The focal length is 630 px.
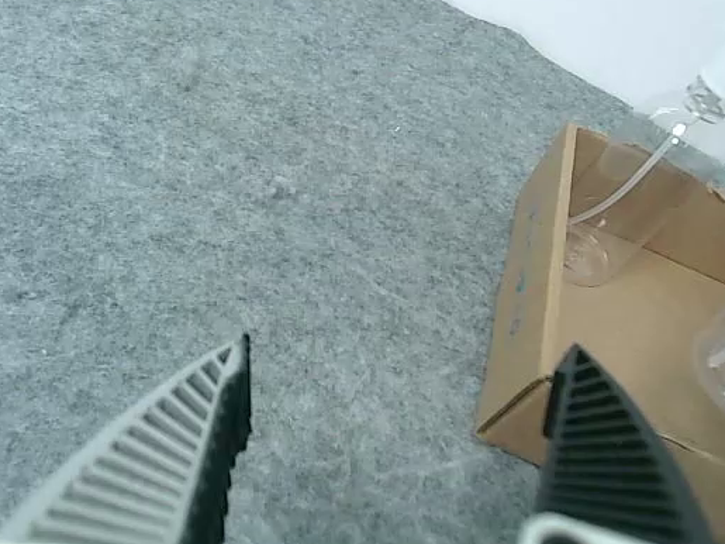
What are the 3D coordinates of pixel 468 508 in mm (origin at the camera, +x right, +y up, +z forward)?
(38, -86, 238)

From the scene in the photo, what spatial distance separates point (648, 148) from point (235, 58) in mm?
223

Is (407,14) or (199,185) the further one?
(407,14)

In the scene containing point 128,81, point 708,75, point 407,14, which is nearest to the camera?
point 708,75

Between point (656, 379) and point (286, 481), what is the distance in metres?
0.193

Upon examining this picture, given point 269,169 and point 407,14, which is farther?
point 407,14

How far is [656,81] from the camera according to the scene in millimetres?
464

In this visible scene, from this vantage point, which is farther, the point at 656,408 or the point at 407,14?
the point at 407,14

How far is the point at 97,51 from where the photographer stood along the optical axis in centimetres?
32.9

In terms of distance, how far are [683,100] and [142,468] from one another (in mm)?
260

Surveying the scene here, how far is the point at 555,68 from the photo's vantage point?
0.451 metres

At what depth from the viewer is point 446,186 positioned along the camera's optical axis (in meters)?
0.346

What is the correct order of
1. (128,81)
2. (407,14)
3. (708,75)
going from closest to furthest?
(708,75) < (128,81) < (407,14)

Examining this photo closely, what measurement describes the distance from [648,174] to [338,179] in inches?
5.61

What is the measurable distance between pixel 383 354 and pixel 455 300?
0.167 feet

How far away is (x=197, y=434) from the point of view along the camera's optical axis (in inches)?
3.91

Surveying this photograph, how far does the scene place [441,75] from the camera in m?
0.407

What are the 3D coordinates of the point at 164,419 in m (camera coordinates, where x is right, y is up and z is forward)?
(-0.032, -0.024, 0.101)

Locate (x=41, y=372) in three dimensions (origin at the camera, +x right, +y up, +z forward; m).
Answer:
(-0.114, -0.036, 0.222)

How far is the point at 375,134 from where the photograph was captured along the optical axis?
356 millimetres

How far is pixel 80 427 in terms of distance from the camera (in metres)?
0.215

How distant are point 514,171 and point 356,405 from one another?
18.9 cm

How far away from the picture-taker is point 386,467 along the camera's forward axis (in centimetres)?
23.8
